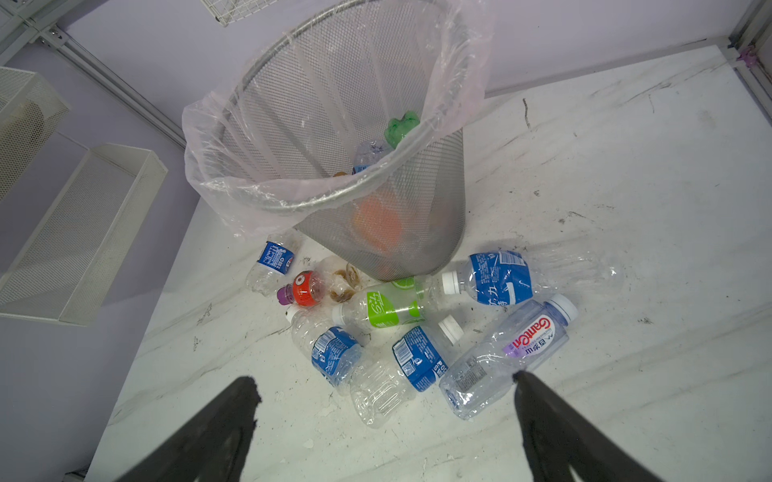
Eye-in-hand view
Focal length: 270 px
> quick check: the bin at x=442, y=174 left or right of the tool tip
right
> how about the bin at x=442, y=174, up or down from the gripper axis in the gripper cam?
up
> Camera-to-bin at x=442, y=174 range, in mm?
~268 mm
